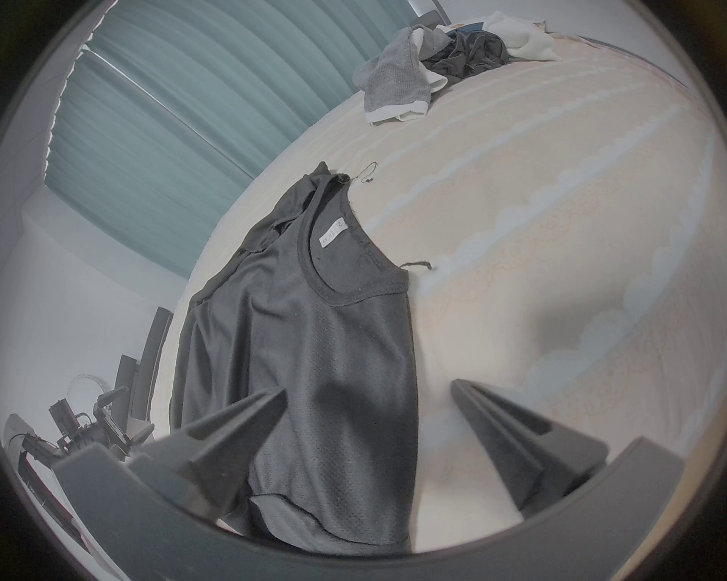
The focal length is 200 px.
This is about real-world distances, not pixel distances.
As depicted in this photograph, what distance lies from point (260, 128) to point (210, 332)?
1536mm

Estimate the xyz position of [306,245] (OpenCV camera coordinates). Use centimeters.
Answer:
(-5.7, -4.5, 19.2)

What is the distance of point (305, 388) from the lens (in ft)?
0.400

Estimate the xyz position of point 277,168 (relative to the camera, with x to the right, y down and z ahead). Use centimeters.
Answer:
(-33.5, -48.0, 65.9)

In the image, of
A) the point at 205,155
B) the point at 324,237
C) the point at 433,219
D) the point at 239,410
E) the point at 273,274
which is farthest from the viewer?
the point at 205,155

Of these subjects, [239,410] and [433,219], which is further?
[433,219]

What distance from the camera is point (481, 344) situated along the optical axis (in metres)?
0.079

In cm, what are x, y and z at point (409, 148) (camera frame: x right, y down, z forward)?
(5.1, -15.7, 18.5)

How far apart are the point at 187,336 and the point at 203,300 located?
9.9 centimetres

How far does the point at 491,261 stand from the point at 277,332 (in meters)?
0.171

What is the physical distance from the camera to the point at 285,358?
146 millimetres

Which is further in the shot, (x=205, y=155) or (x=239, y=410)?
(x=205, y=155)

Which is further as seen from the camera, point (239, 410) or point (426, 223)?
point (426, 223)

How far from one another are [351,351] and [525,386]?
9.1cm

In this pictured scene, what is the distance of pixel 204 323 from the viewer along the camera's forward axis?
307 mm

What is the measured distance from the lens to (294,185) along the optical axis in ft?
0.890

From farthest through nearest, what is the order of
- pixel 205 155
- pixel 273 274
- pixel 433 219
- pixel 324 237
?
1. pixel 205 155
2. pixel 273 274
3. pixel 324 237
4. pixel 433 219

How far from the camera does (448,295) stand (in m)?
0.097

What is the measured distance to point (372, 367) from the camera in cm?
10.2

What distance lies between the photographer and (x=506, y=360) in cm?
7.0

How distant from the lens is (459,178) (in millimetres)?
127

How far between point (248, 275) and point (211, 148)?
1627mm

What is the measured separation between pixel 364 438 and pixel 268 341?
125 millimetres
